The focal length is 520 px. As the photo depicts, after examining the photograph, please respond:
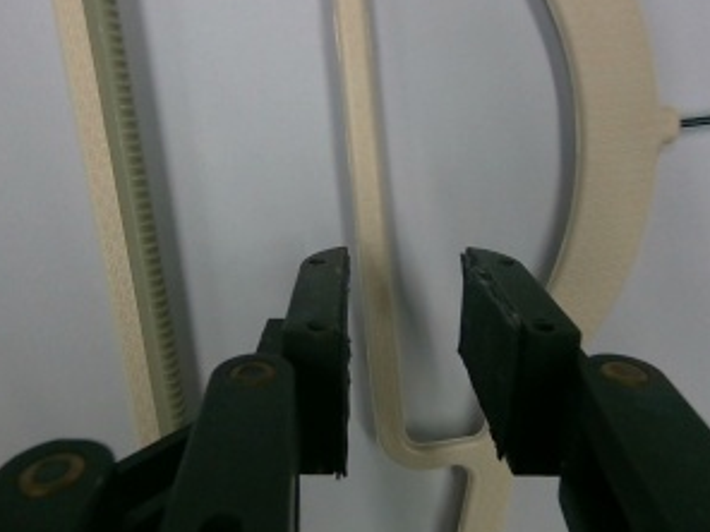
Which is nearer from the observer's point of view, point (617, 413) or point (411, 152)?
point (617, 413)

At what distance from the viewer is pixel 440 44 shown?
0.117 meters

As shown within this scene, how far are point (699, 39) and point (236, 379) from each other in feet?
0.420

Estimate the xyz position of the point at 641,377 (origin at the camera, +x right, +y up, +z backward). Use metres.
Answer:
(0.037, -0.015, -0.067)

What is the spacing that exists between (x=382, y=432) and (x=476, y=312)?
0.056 meters

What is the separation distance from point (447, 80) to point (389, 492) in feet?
0.341

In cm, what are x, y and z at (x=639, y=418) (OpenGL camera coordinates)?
(3.2, -1.7, -5.9)

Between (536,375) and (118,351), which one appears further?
(118,351)

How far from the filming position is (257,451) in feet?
0.173

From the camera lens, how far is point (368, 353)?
127mm

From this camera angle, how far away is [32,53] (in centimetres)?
11.4

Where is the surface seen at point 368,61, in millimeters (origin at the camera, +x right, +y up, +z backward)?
(3, 46, -116)

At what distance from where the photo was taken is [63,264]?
0.122 m

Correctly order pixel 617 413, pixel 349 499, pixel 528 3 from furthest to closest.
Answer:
pixel 349 499, pixel 528 3, pixel 617 413

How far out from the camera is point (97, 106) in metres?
0.113

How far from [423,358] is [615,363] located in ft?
0.207

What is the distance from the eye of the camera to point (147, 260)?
0.122 meters

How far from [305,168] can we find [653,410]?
0.281 feet

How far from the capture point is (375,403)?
0.424ft

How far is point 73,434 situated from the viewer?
5.13 inches

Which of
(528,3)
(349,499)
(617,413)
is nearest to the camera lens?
(617,413)

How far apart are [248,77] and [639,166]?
9.4cm
